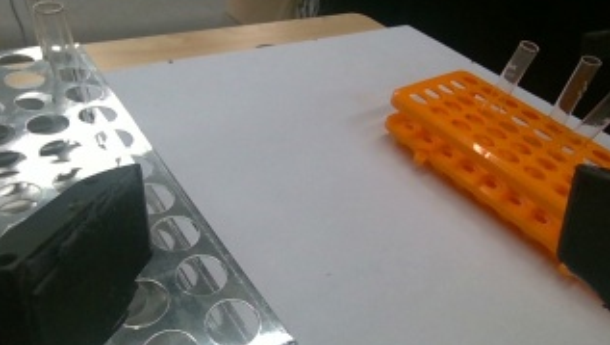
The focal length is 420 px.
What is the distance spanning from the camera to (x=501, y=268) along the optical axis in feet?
0.968

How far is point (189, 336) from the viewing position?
0.465 ft

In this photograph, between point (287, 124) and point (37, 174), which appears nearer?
point (37, 174)

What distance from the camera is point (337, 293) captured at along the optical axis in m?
0.253

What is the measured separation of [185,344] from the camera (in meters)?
0.139

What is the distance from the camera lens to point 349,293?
25.5cm

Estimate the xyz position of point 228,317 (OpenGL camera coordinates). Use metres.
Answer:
(-0.028, -0.052, -0.150)

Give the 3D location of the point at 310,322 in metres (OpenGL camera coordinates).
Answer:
(0.003, -0.084, -0.235)

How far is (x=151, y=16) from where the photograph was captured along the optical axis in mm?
2092

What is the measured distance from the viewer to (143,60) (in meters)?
0.460

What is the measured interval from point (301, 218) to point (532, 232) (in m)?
0.173

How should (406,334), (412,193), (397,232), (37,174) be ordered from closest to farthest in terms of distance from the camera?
(37,174) → (406,334) → (397,232) → (412,193)

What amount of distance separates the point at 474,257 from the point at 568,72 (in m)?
0.958

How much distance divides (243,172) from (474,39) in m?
1.123

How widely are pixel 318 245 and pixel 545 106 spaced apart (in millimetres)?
390

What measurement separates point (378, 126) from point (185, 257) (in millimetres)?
282

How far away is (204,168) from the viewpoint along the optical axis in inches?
12.40

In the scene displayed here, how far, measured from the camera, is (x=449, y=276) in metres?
0.281

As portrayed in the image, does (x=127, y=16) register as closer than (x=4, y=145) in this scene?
No

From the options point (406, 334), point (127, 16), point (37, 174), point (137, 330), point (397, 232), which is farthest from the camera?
point (127, 16)

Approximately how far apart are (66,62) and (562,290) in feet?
1.183

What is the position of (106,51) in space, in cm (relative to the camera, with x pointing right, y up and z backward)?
(-21.9, 13.4, -46.2)

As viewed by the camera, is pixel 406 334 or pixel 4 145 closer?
pixel 4 145
